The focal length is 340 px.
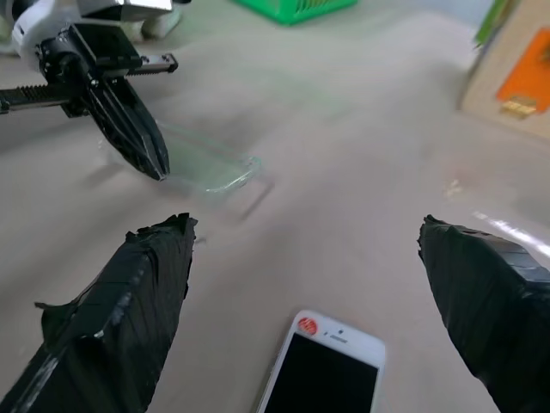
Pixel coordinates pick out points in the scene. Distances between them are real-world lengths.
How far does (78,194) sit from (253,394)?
0.168 meters

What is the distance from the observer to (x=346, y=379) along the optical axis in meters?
0.172

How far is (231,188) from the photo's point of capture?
0.244 m

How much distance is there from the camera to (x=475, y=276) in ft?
0.241

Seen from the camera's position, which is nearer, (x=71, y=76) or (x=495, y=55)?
(x=71, y=76)

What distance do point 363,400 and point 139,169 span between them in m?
0.192

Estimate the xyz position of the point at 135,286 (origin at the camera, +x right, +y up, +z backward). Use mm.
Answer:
(-25, -15, -63)

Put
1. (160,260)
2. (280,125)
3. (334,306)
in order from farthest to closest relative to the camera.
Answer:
(280,125), (334,306), (160,260)

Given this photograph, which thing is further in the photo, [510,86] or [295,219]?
[510,86]

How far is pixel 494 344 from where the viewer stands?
0.066 meters

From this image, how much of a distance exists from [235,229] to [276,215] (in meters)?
0.031

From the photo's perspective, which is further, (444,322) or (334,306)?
(334,306)

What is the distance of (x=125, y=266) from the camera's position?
0.220ft

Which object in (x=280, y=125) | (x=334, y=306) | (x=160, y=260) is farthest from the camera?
(x=280, y=125)

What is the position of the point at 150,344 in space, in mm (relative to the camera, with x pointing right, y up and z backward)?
(-25, -29, -69)

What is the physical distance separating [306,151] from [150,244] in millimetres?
229

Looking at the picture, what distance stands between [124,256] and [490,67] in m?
0.400

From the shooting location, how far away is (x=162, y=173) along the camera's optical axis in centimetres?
22.5

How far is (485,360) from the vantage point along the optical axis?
6.9 centimetres

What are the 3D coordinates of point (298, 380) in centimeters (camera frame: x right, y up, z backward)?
(1.4, -8.8, -17.0)

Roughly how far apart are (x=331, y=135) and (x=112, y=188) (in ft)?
0.628

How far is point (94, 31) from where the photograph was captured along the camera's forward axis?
0.710 feet

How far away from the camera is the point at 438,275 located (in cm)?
9.0
